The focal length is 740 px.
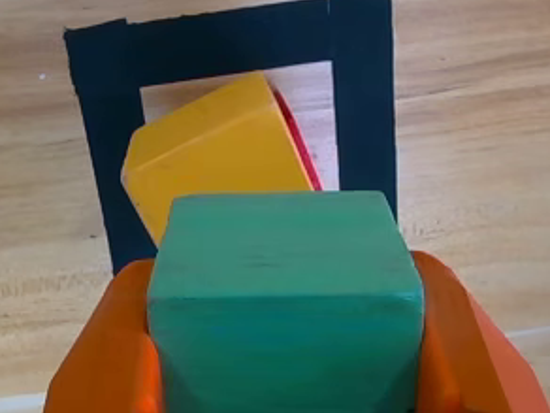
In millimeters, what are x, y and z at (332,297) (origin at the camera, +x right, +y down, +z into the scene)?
(8, 13, 109)

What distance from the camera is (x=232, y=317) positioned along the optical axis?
0.110 meters

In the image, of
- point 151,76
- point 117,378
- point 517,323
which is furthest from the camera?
point 517,323

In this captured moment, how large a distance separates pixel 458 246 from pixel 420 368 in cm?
16.3

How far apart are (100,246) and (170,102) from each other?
56mm

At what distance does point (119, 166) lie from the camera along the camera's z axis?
0.247 meters

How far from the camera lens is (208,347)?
112 millimetres

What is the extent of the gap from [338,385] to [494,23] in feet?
0.546

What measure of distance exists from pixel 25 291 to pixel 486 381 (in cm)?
19.6

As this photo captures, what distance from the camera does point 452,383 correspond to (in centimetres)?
10.2

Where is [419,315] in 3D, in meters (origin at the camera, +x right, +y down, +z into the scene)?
(0.021, 0.016, 0.111)

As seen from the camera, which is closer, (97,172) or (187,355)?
(187,355)

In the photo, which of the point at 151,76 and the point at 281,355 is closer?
the point at 281,355

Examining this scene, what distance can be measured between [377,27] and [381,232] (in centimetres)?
13.2

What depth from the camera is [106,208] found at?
9.90 inches

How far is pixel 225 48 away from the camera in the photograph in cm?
23.7

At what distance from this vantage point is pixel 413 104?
0.251 metres

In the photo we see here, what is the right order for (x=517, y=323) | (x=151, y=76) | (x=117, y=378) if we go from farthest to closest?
(x=517, y=323) → (x=151, y=76) → (x=117, y=378)

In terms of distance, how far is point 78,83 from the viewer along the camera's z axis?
0.236 m

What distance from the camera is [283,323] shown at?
110mm

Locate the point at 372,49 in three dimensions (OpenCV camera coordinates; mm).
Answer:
(31, -50, 243)

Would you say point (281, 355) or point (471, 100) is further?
point (471, 100)
